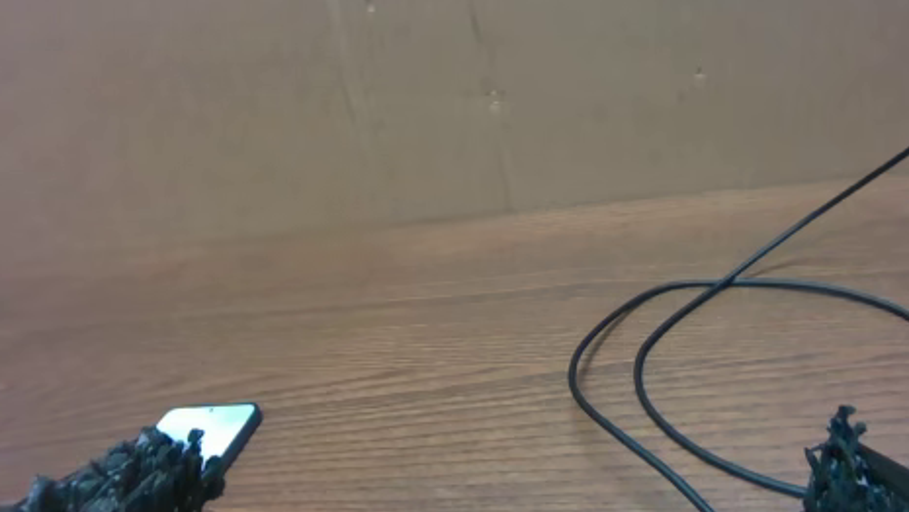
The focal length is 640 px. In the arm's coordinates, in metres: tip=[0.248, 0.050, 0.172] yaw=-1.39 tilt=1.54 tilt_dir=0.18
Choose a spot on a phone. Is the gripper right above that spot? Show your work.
Phone: at (225, 423)
Going straight down, the gripper lands: below the picture
Error right in the picture ≈ -0.230 m
Error up in the picture ≈ 0.253 m
Picture right, in the arm's axes = (cos(yaw), sin(yaw)) = (cos(-1.39), sin(-1.39)) = (0.180, -0.984)
Picture up, in the arm's axes = (-sin(yaw), cos(yaw)) = (0.984, 0.180)
Move = error right × picture right + error up × picture up = -0.230 × (0.180, -0.984) + 0.253 × (0.984, 0.180) = (0.208, 0.272) m
Target = tip + move = (0.248, 0.050) + (0.208, 0.272) = (0.456, 0.322) m
Length of the move = √(0.208² + 0.272²) = 0.342 m
Lined up (within 0.02 m)? 0.342 ≥ 0.02, so no
